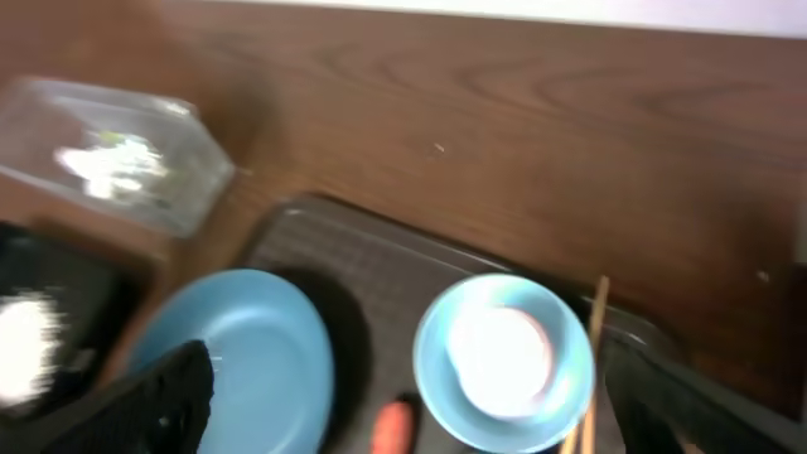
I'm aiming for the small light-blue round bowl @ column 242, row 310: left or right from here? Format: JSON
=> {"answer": "left"}
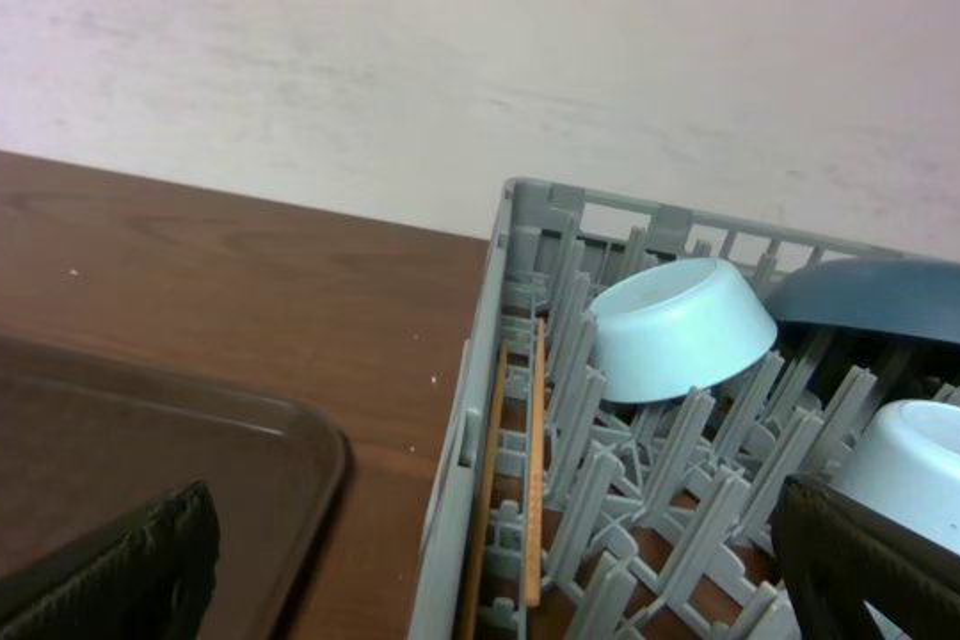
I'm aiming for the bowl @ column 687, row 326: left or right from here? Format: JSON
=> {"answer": "right"}
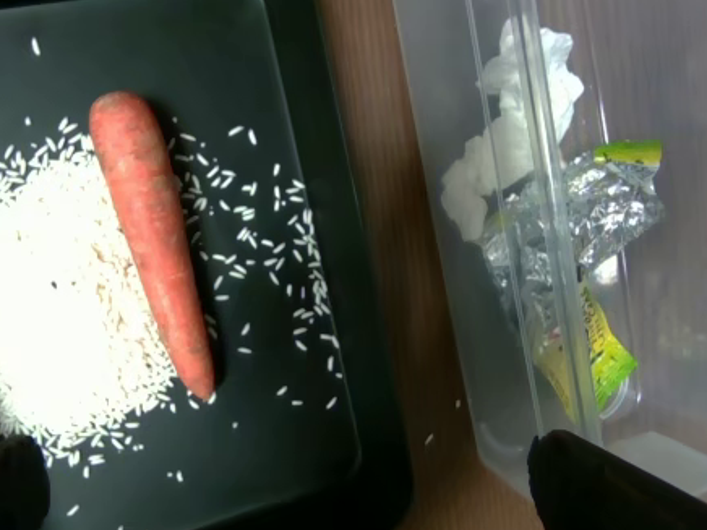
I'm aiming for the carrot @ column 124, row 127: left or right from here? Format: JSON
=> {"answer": "left"}
